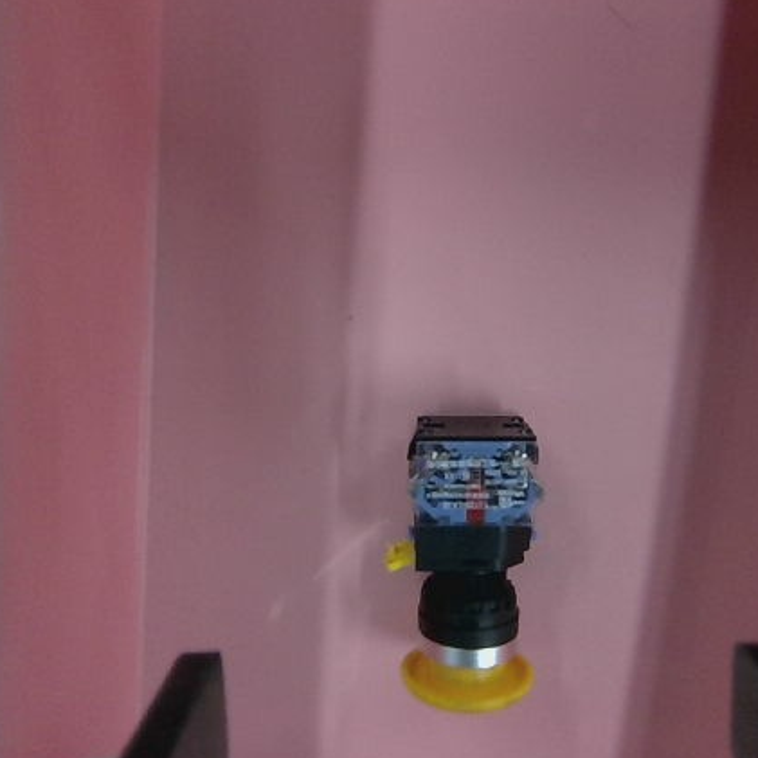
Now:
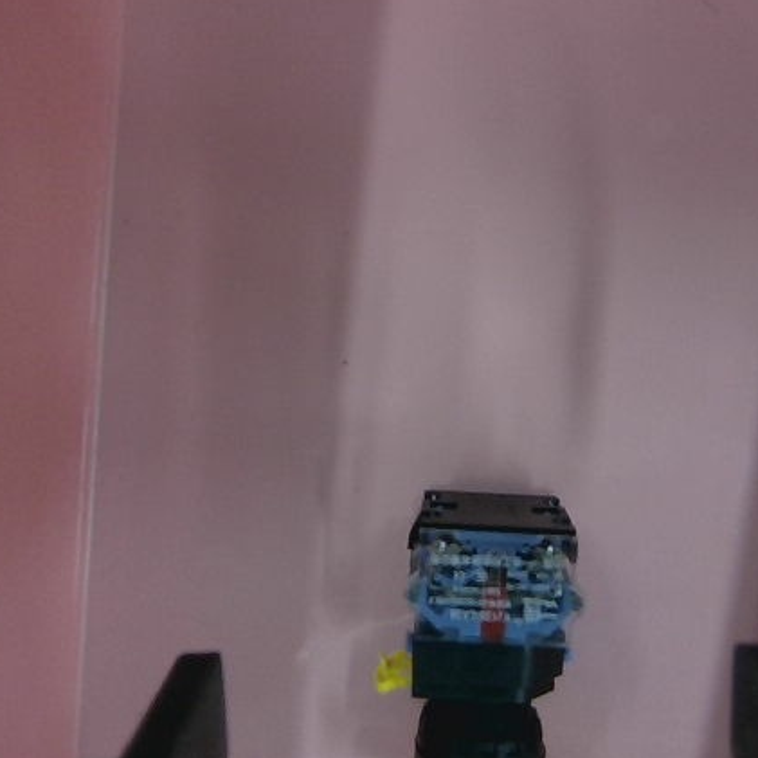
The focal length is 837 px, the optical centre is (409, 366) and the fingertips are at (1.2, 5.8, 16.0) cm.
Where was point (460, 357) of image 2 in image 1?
[442, 308]
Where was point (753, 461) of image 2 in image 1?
[675, 382]
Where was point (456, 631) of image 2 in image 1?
[447, 518]
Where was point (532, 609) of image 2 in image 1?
[505, 498]
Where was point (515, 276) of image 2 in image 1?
[484, 243]
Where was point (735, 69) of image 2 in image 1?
[649, 74]
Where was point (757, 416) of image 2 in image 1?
[676, 348]
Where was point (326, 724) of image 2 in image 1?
[345, 609]
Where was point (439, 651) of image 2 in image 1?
[435, 534]
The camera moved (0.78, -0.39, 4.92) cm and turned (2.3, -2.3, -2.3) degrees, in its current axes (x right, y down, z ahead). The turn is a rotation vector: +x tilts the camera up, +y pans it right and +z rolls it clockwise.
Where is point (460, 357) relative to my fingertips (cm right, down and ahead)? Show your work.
Same point in image 1: (442, 308)
Lens distortion: small
Without the rotation = (442, 308) rotated by (-2.3, 2.3, 2.3) degrees = (477, 344)
Parallax in x = 477 - 460 = 17 px
Pixels from centre = 477 - 409 = 68 px
Depth = (focal length * move right - pixels from centre * move ahead) / parallax = (837 * 0.78 - 68 * 4.92) / 17 = (652.86 - 334.56) / 17 = 318.3 / 17 = 18.7 cm
Right of the camera = (x - centre x) * depth / focal length = (460 - 409) * 18.7 / 837 = 1.1 cm
Down from the camera = (y - centre y) * depth / focal length = (357 - 366) * 18.7 / 837 = -0.2 cm
Offset = (right, down, depth) - fingertips = (1.1, -0.2, 18.7) - (1.2, 5.8, 16.0) = (-0.1, -6.0, 2.7) cm
Between the fingers? no
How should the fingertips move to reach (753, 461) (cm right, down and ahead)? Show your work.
Same point in image 1: (675, 382)
Lens distortion: small
Without the rotation = (675, 382) rotated by (-2.3, 2.3, 2.3) degrees = (711, 428)
Parallax in x = 711 - 753 = -42 px
Pixels from centre = 711 - 409 = 302 px
Depth = (focal length * move right - pixels from centre * move ahead) / parallax = (837 * 0.78 - 302 * 4.92) / (-42) = (652.86 - 1485.84) / (-42) = -832.98 / (-42) = 19.8 cm
Right of the camera = (x - centre x) * depth / focal length = (753 - 409) * 19.8 / 837 = 8.1 cm
Down from the camera = (y - centre y) * depth / focal length = (461 - 366) * 19.8 / 837 = 2.2 cm
Offset = (right, down, depth) - fingertips = (8.1, 2.2, 19.8) - (1.2, 5.8, 16.0) = (6.9, -3.6, 3.8) cm
Between the fingers? no
